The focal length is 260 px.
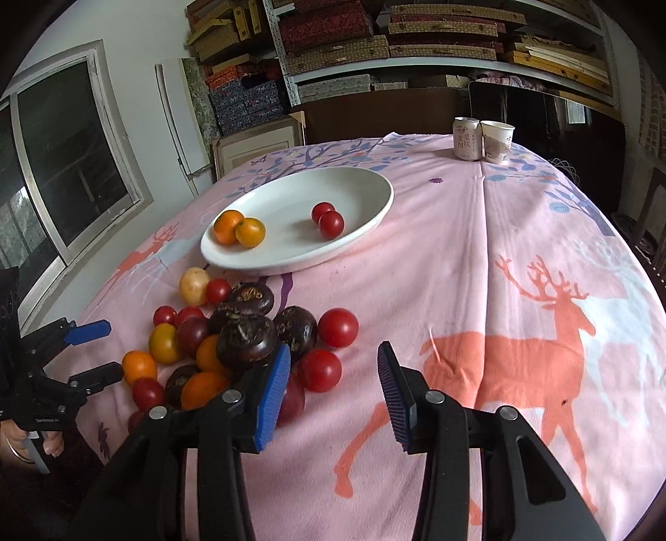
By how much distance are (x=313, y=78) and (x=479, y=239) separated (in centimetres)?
137.2

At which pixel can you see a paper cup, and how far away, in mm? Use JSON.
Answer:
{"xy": [497, 140], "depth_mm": 371}

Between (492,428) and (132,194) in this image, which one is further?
(132,194)

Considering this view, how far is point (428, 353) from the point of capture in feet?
0.543

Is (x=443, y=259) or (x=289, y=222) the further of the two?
(x=289, y=222)

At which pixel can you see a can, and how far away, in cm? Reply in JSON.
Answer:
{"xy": [465, 137], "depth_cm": 40.8}

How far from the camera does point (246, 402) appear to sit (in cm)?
7.6

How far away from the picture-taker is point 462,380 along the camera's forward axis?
0.143 meters

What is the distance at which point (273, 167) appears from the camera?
626 mm

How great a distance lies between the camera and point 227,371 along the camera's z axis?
0.516ft

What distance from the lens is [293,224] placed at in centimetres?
33.6

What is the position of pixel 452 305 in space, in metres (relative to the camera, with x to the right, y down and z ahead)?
(0.094, 0.017, 0.191)

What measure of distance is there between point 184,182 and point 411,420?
1.698 metres

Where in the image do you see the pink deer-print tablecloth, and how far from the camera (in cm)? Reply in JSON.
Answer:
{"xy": [520, 291], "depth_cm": 18.1}

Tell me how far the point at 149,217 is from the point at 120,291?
111.5 centimetres

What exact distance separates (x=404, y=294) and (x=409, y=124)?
1.199m

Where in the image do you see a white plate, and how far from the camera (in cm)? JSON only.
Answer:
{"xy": [374, 183], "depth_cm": 33.2}

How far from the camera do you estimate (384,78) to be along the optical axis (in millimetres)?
1015

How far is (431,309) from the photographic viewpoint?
7.62 inches

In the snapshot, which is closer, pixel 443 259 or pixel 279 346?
pixel 279 346

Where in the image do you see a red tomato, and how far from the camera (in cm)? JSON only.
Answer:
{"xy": [319, 370], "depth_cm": 15.0}

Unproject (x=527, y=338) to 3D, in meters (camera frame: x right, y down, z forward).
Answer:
(0.144, 0.041, 0.149)
